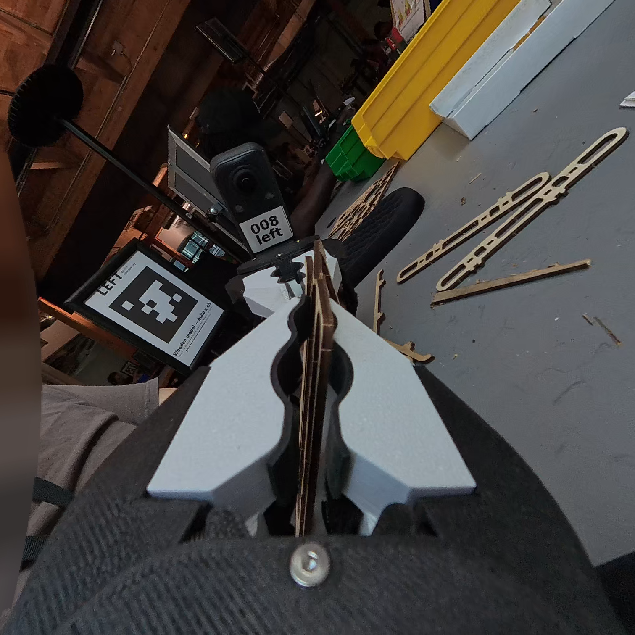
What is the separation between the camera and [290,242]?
0.30 meters

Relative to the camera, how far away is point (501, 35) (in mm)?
463

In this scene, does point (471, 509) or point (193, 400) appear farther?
point (193, 400)

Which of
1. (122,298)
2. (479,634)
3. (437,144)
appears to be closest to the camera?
(479,634)

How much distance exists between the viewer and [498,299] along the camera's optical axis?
19.2 centimetres

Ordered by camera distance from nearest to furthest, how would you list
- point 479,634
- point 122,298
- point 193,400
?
1. point 479,634
2. point 193,400
3. point 122,298

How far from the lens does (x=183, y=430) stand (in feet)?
0.25

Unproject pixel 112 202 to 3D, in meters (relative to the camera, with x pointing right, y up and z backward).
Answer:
(-2.999, 1.660, -4.993)

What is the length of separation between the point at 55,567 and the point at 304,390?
3.75 inches

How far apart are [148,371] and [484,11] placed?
5.06 meters

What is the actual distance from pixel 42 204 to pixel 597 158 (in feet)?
20.85

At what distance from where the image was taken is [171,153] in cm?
78.7

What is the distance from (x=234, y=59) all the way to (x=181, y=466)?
293.3 cm

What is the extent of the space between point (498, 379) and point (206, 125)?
67.57 inches

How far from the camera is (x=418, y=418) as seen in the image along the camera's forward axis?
0.08 m

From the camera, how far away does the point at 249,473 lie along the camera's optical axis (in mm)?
66

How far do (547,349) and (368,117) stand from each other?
1.615 ft

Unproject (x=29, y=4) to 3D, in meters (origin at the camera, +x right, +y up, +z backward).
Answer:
(-2.490, 2.681, -3.005)

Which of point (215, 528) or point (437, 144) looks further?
point (437, 144)

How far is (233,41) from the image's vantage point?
2.43 meters

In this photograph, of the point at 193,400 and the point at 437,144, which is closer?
the point at 193,400

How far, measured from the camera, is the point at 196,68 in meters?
4.46

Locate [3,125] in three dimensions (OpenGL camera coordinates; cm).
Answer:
(-324.3, 196.7, -355.2)
